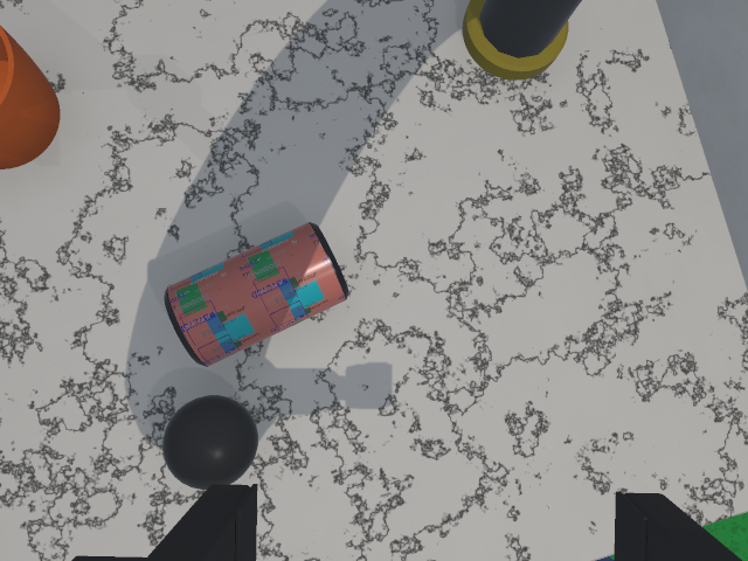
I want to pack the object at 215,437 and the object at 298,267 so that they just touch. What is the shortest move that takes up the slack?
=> 0.021 m
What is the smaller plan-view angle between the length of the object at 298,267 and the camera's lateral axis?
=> 26 degrees
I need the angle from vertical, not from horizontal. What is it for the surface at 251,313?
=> 63 degrees
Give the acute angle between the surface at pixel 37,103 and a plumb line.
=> 3 degrees
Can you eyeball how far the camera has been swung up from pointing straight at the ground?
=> 8 degrees
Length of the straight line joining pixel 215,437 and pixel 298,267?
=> 0.129 m
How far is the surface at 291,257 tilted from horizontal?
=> 16 degrees
